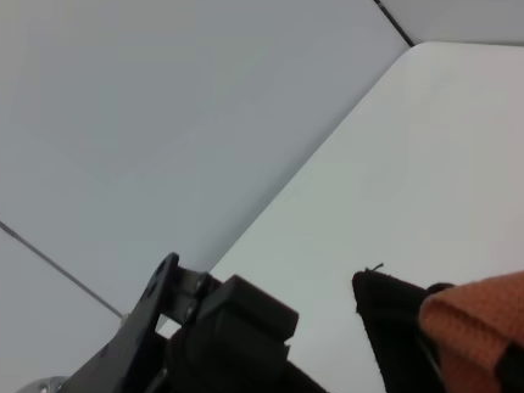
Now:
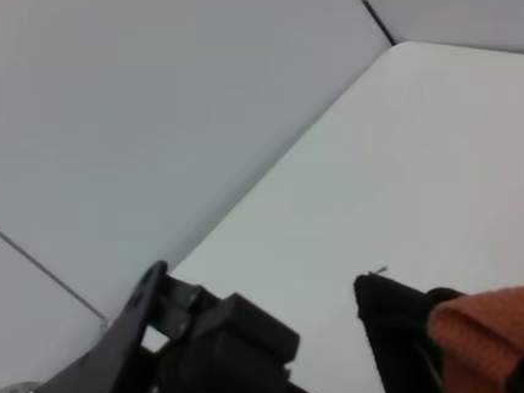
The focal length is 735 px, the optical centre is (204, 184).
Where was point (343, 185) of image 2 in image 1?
[363, 186]
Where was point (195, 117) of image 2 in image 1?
[216, 126]
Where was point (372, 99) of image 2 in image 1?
[390, 100]
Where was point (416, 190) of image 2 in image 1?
[435, 187]
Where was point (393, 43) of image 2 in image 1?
[411, 44]
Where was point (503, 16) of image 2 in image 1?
[516, 11]
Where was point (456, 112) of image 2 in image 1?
[473, 109]
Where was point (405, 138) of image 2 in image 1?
[423, 136]
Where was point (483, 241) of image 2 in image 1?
[502, 234]
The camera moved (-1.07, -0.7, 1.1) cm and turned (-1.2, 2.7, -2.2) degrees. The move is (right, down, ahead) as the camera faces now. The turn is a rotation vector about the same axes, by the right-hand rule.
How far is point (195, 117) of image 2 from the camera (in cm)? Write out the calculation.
In image 1: (216, 126)
Lens distortion: small
Without the rotation = (216, 126) rotated by (1.2, -2.7, 2.2) degrees = (184, 110)
Parallax in x = 184 - 195 = -11 px
Pixels from centre = 184 - 204 = -20 px
Depth = (focal length * move right - pixels from centre * move ahead) / parallax = (735 * (-1.07) - (-20) * 1.1) / (-11) = (-786.45 - (-22)) / (-11) = -764.45 / (-11) = 69.5 cm
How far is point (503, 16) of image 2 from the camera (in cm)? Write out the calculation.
In image 1: (516, 11)
Lens distortion: small
Without the rotation = (516, 11) rotated by (1.2, -2.7, 2.2) degrees = (484, 9)
Parallax in x = 484 - 503 = -19 px
Pixels from centre = 484 - 204 = 280 px
Depth = (focal length * move right - pixels from centre * move ahead) / parallax = (735 * (-1.07) - 280 * 1.1) / (-19) = (-786.45 - 308) / (-19) = -1094.45 / (-19) = 57.6 cm
